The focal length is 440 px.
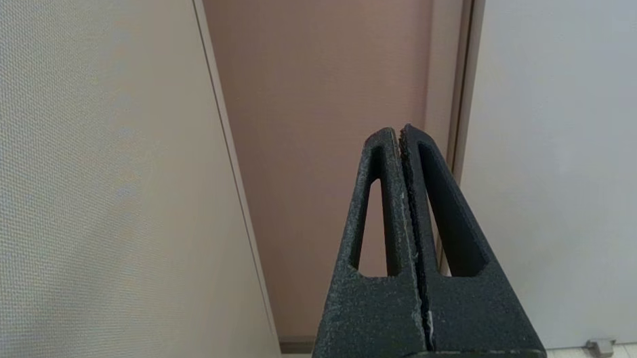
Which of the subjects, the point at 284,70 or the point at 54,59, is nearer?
the point at 54,59

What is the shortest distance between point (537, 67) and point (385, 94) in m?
0.186

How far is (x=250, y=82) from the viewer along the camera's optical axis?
0.569m

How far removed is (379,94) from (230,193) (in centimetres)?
22.4

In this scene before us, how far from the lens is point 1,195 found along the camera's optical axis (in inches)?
7.53

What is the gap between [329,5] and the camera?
1.636 ft

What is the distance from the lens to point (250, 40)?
533 mm

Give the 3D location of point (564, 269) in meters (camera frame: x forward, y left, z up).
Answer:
(0.687, -0.400, -0.148)

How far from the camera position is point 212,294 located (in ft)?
1.459

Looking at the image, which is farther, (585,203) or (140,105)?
(585,203)

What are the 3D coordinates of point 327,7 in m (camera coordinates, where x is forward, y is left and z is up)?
(0.501, -0.011, 0.198)

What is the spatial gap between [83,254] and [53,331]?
39 mm

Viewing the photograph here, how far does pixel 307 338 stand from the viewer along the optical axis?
35.03 inches

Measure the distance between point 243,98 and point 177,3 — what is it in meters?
0.224

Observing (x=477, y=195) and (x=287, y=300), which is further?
(x=287, y=300)

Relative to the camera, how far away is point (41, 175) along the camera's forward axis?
0.214 metres

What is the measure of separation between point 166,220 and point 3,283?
15.3 centimetres

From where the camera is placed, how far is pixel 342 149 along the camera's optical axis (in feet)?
2.043

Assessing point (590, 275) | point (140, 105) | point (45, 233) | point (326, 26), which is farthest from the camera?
point (590, 275)

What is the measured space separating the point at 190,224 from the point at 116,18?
179 millimetres

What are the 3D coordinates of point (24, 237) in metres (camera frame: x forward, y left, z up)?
(0.204, 0.127, -0.025)

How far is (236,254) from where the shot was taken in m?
0.534

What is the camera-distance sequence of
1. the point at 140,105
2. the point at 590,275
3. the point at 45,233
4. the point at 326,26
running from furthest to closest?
the point at 590,275 → the point at 326,26 → the point at 140,105 → the point at 45,233
